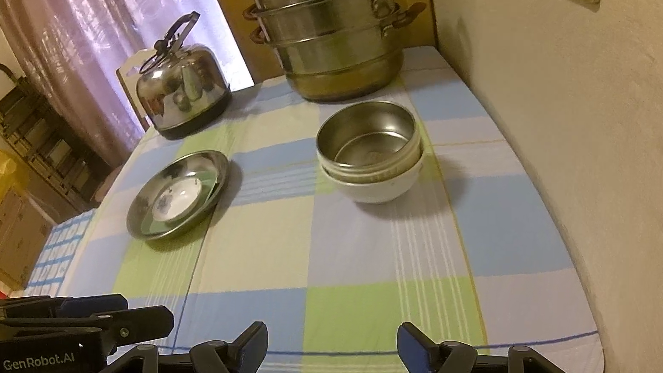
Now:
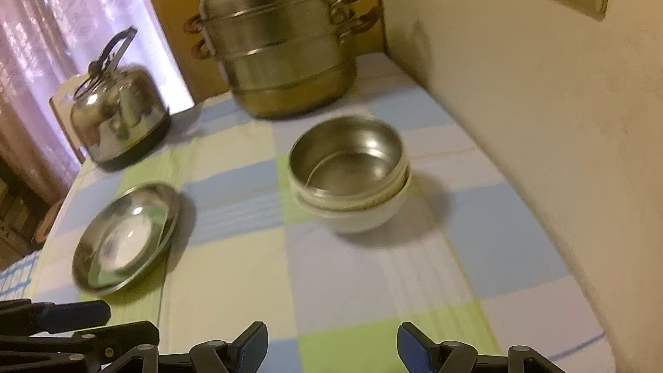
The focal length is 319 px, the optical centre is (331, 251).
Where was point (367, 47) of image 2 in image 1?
[417, 40]
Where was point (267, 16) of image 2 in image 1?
[316, 8]
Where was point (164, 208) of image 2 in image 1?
[214, 173]
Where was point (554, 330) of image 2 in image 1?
[544, 317]
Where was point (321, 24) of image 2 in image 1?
[364, 17]
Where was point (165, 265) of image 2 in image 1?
[209, 220]
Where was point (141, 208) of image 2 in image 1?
[194, 172]
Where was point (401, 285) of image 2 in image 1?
[405, 254]
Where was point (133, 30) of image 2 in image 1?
[197, 14]
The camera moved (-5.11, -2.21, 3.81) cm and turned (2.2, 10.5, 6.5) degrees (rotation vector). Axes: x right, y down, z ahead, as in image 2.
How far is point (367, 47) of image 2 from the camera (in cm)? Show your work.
In image 1: (417, 40)
Lens distortion: too large to triangulate
Depth ≈ 66.2 cm
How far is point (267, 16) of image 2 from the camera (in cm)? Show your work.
In image 1: (316, 8)
Lens distortion: too large to triangulate
Depth ≈ 37.2 cm
